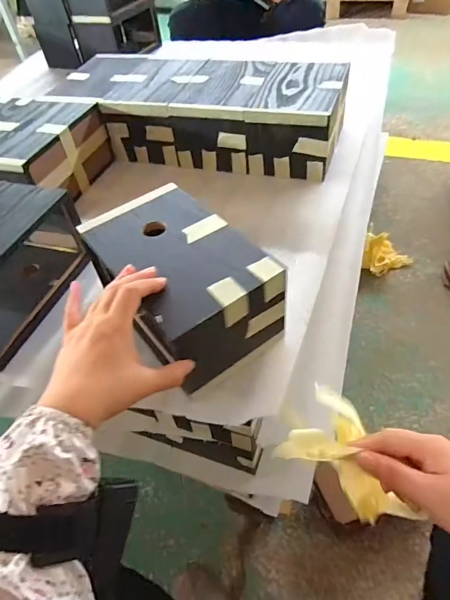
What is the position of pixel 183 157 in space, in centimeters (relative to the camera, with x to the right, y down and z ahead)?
(-7.6, -26.0, 74.1)

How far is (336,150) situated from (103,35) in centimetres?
78.8

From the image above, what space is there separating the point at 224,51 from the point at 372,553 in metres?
1.358

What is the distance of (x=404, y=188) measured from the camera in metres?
1.572

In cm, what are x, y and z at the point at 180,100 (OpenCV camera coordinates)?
(-7.6, -33.8, 68.8)

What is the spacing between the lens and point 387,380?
1.072 metres

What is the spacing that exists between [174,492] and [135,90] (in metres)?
0.777

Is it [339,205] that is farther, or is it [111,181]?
[111,181]

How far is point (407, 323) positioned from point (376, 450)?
2.938 ft

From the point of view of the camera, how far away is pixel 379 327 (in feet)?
3.747

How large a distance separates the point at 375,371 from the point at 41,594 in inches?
38.71

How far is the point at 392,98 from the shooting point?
6.458 ft

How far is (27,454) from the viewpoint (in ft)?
0.895

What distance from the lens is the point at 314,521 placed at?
2.537 ft

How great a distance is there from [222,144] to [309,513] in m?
0.703

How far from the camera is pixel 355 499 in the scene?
38.2cm

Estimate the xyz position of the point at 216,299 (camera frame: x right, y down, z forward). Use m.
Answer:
(-0.008, -0.001, 0.372)

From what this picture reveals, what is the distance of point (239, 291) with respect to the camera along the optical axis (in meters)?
0.377

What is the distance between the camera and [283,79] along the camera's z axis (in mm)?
696

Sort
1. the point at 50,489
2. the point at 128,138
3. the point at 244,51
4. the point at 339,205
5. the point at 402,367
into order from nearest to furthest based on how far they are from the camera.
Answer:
the point at 50,489, the point at 339,205, the point at 128,138, the point at 402,367, the point at 244,51

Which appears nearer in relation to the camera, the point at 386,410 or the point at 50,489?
the point at 50,489

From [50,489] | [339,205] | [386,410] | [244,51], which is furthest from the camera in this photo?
[244,51]

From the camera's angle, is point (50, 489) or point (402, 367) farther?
point (402, 367)
